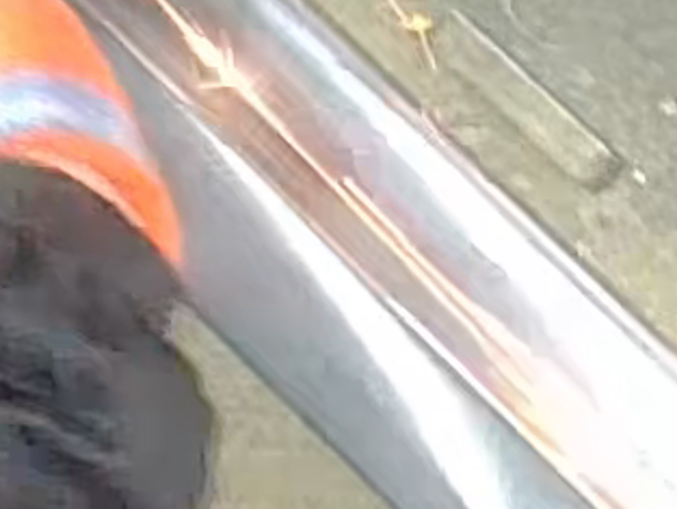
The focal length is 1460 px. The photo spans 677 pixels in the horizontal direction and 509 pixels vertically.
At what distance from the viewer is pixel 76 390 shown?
290 mm

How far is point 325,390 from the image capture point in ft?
1.28

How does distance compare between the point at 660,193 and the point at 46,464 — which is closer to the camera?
the point at 46,464

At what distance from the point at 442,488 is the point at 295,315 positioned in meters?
0.06

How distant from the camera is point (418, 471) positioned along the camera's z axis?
0.39 m

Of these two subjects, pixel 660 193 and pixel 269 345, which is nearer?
pixel 269 345

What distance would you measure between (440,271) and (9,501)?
175mm

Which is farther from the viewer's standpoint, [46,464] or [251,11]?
[251,11]

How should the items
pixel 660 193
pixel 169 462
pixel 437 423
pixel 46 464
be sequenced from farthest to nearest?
pixel 660 193
pixel 437 423
pixel 169 462
pixel 46 464

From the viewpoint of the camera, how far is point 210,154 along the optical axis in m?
0.38

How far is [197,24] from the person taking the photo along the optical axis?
43.1 centimetres

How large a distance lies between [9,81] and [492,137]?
86.4 centimetres

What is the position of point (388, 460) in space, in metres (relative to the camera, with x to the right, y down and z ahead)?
(0.013, 0.054, 0.391)

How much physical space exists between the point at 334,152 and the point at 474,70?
771 mm

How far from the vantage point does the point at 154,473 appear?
0.30 meters

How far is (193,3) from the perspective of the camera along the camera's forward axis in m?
0.43

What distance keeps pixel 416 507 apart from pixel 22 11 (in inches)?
6.34

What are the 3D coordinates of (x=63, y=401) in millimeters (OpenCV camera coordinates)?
(-52, 28, 288)

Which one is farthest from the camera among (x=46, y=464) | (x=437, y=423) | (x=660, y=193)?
(x=660, y=193)

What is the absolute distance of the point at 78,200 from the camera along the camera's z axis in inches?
12.95

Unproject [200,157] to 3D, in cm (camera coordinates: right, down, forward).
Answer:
(-3.6, -2.5, 38.2)

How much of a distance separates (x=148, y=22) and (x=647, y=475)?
19.3 cm

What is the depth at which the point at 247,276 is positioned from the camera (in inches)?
15.32
